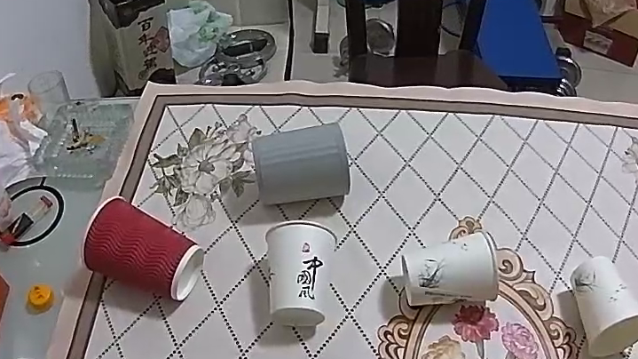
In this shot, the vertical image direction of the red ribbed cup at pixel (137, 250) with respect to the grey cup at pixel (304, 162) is down.
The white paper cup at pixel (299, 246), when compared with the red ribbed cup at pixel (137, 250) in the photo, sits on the right.
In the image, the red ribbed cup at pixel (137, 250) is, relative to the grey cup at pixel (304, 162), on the left.
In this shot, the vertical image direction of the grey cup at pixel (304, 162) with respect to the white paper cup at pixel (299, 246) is up.
